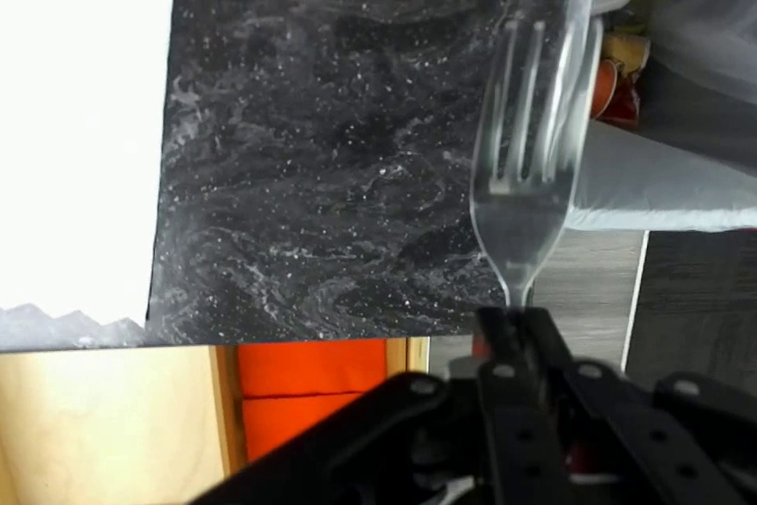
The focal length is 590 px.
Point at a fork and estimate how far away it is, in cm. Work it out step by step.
Location: (521, 200)
Opposite edges: (476, 140), (579, 158)
Span in pixels = sqrt((579 - 476)^2 + (158 - 140)^2) = 105 px
Real span: about 3.1 cm
Distance from the camera = focal length * real span / span in pixels = 590 * 3.1 / 105 = 17.4 cm
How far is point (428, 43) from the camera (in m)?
0.309
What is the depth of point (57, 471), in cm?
55.2
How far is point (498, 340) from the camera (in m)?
0.145
